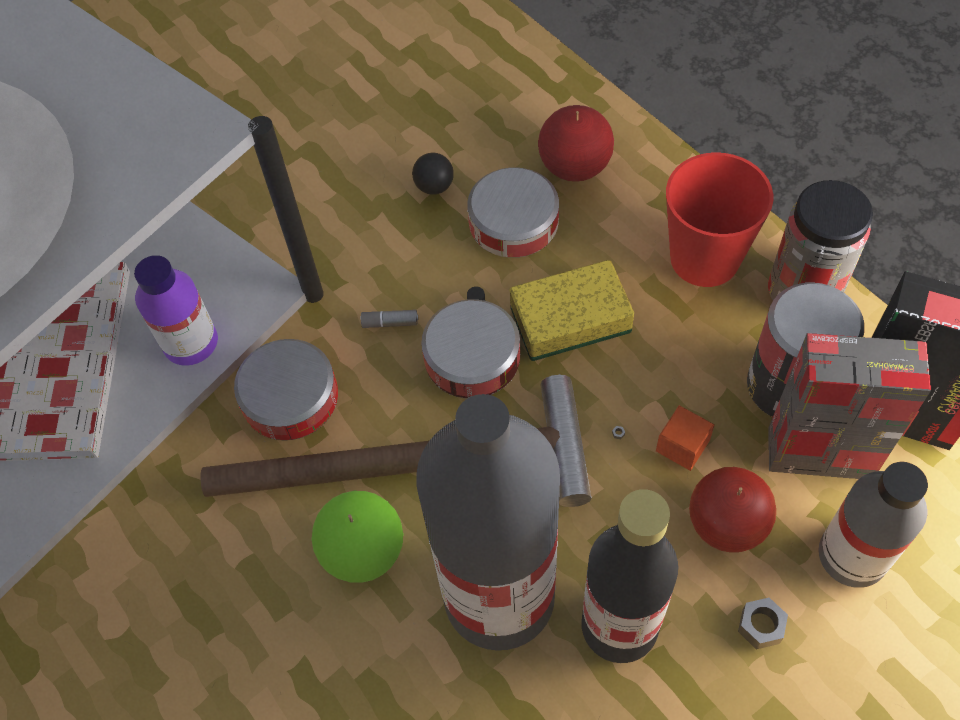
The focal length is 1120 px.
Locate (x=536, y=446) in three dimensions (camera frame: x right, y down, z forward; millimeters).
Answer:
(34, 51, 667)

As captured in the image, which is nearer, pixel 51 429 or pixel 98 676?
pixel 98 676

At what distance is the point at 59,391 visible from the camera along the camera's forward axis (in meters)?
0.966

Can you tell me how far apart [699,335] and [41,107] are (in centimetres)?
56.9

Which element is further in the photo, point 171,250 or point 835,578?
point 171,250

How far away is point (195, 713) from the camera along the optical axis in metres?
0.853

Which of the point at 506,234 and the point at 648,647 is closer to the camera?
the point at 648,647

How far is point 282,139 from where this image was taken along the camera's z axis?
3.712 ft

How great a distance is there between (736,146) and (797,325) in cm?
116.6

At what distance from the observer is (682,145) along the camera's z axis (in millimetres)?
1105

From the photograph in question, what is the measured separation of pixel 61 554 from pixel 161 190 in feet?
1.062

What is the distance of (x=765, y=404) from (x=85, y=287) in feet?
1.790

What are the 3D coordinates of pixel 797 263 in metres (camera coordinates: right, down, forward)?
(0.265, -0.081, 0.937)

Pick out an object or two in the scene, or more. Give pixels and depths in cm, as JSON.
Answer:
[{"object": "bottle", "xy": [492, 522], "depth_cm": 65.5}, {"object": "ball", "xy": [432, 173], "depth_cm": 105.6}]

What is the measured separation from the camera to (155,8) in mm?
1233

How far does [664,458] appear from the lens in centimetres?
94.0

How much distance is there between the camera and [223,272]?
3.408 ft

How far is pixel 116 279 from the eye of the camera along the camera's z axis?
3.350ft
